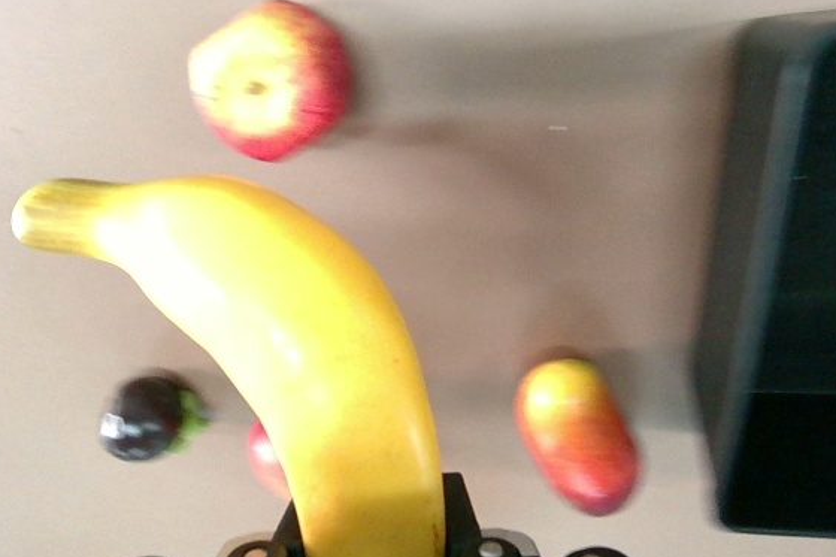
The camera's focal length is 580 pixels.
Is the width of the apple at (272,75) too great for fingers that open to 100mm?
Nope.
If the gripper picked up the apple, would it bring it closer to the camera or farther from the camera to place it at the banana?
Closer.
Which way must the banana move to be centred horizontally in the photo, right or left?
Right.
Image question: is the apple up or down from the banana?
Up.
